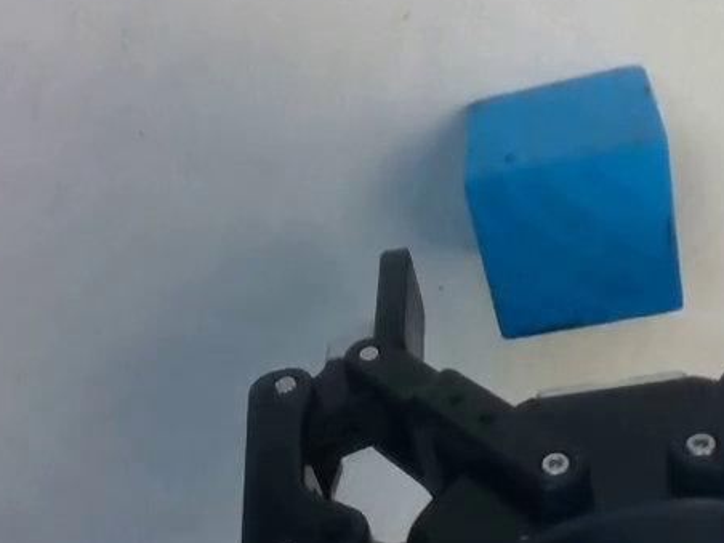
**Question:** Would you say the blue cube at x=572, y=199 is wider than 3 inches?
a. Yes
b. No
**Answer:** b

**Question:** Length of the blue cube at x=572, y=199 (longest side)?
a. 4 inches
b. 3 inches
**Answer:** b

